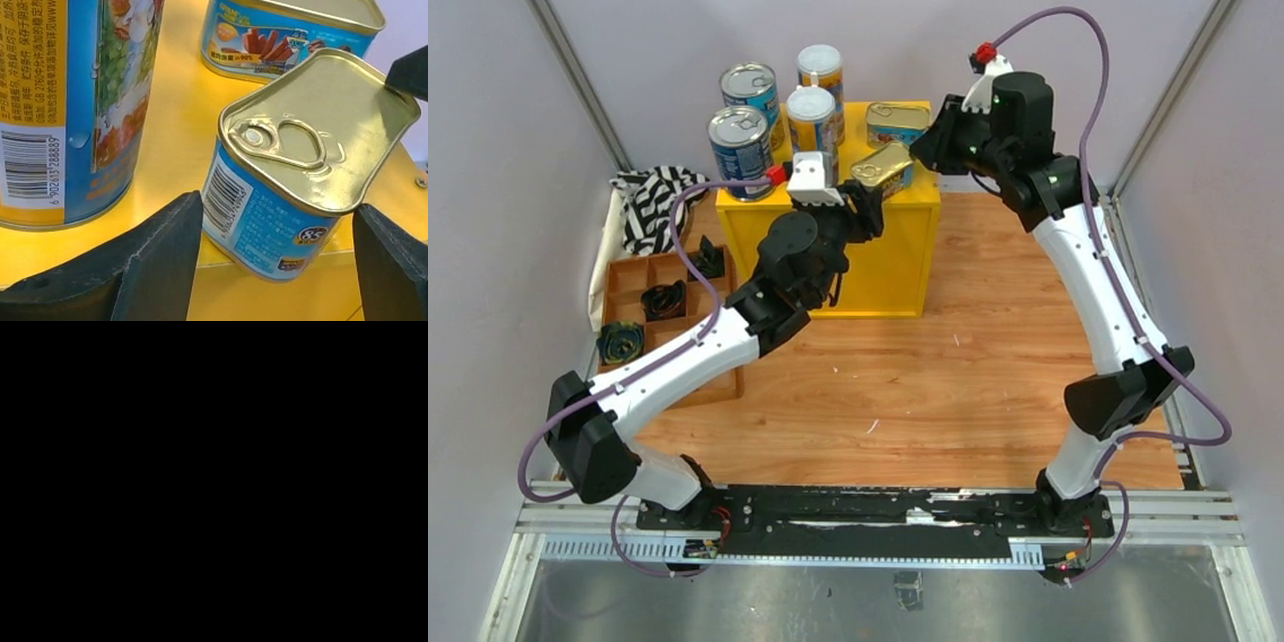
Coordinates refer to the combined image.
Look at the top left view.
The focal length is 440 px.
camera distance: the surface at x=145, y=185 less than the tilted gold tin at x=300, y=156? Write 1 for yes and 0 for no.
0
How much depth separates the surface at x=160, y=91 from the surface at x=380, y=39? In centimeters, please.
Roughly 37.9 centimeters.
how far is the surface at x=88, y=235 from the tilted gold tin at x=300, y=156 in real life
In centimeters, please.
Roughly 8.1 centimeters.
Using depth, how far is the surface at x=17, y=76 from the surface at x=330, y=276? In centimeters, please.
Roughly 16.6 centimeters.
